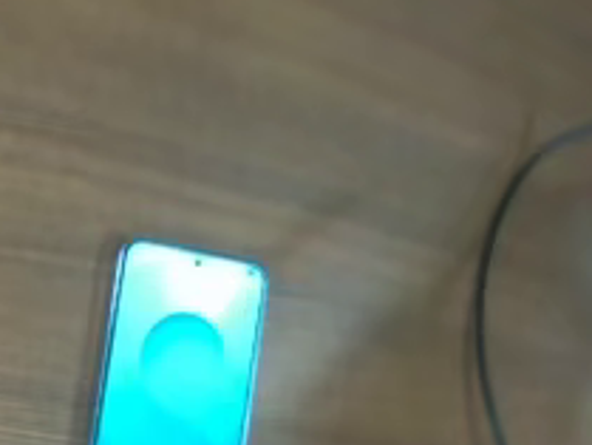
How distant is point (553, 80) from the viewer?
1.718 ft

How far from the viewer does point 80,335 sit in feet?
1.154

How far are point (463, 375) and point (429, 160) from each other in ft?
0.350

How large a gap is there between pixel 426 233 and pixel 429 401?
8.0 centimetres

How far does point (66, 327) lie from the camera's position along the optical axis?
1.143ft

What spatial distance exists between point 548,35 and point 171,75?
229 millimetres

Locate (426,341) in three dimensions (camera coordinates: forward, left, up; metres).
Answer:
(0.461, -0.059, -0.057)

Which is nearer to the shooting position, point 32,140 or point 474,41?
point 32,140

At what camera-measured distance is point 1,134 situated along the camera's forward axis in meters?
0.336

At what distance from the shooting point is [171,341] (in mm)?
366

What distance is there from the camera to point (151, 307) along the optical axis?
0.362 meters

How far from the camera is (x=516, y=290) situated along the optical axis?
0.500 metres

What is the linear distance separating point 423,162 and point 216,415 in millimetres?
166

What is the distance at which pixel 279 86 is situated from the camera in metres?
0.415

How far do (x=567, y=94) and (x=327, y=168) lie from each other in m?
0.166

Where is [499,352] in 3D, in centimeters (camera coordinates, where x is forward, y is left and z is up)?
(49.1, -9.8, -6.6)

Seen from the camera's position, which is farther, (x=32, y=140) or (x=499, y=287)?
(x=499, y=287)

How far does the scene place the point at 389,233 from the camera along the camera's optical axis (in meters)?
0.450

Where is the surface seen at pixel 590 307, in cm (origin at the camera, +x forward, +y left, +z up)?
(53.4, -15.2, -4.6)

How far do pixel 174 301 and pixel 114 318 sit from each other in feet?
0.086
